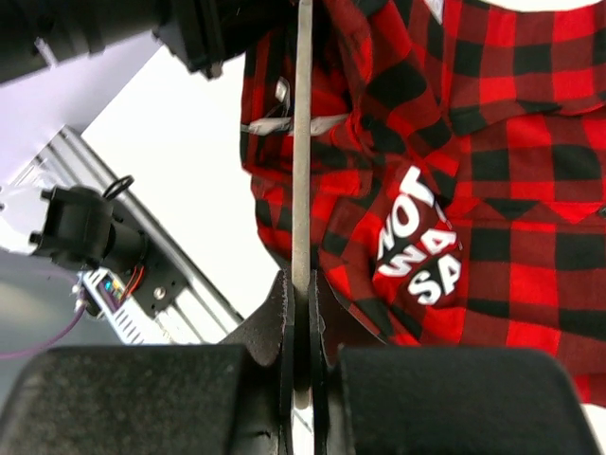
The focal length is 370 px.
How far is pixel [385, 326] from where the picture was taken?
14.0 inches.
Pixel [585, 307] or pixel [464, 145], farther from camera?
Pixel [464, 145].
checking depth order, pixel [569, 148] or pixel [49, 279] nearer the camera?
Pixel [569, 148].
